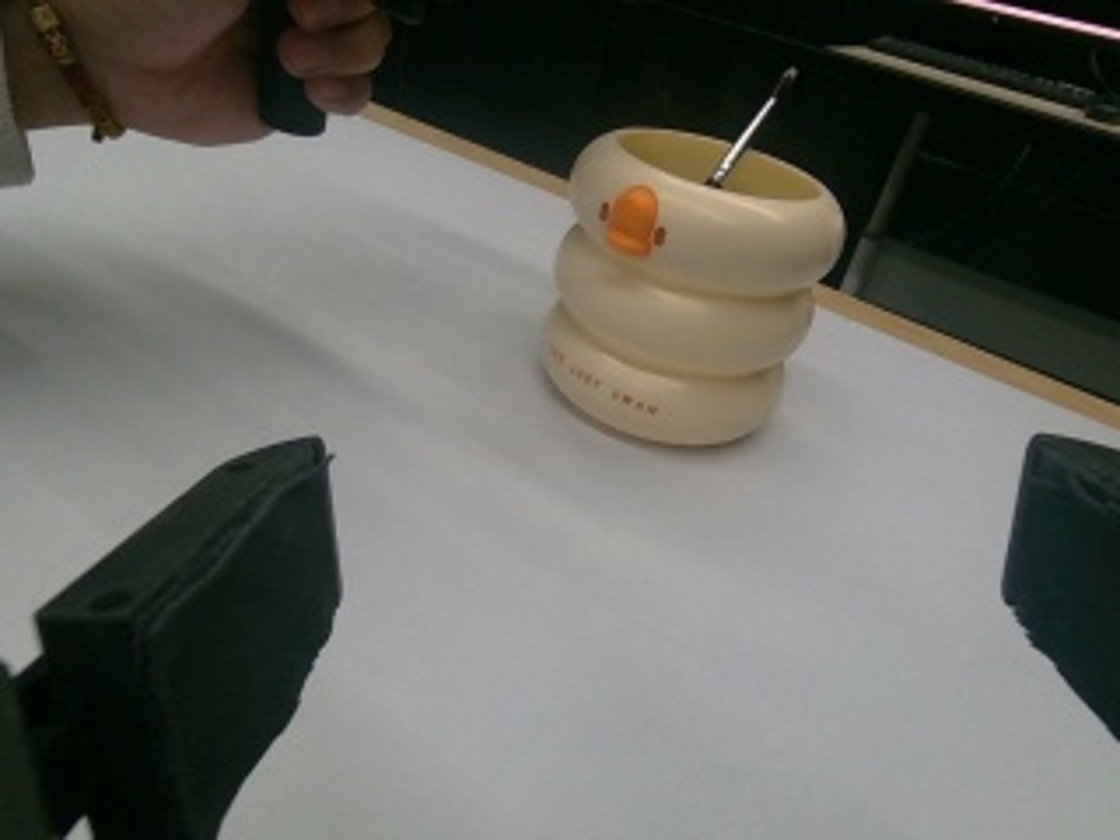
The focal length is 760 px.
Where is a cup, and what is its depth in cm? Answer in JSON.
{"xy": [691, 260], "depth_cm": 24.9}
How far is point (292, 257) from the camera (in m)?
0.37
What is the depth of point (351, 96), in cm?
27.2
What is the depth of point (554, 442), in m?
0.28
